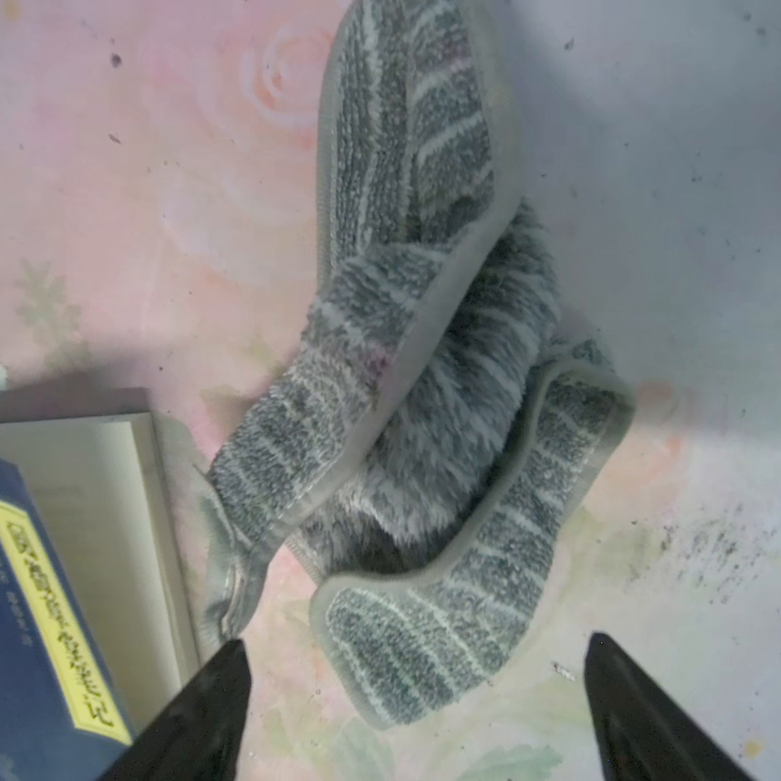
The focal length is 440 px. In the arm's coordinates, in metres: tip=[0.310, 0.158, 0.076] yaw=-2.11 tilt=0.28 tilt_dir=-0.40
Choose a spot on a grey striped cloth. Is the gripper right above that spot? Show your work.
Grey striped cloth: pixel (424, 406)
Where the gripper would land: (409, 514)
Gap right in the picture ~ 0.005 m
Gap up in the picture ~ 0.045 m
Picture right, in the arm's axes = (cos(yaw), sin(yaw)) = (cos(-2.11), sin(-2.11)) = (-0.513, -0.858)
Picture up, in the arm's axes = (-sin(yaw), cos(yaw)) = (0.858, -0.513)
Move = gap right * picture right + gap up * picture up = 0.005 * (-0.513, -0.858) + 0.045 * (0.858, -0.513) = (0.036, -0.027) m
Target = tip + move = (0.310, 0.158) + (0.036, -0.027) = (0.346, 0.131) m
Length of the move = sqrt(0.036**2 + (-0.027)**2) = 0.045 m
Lined up (within 0.02 m)? 0.045 >= 0.02, so no
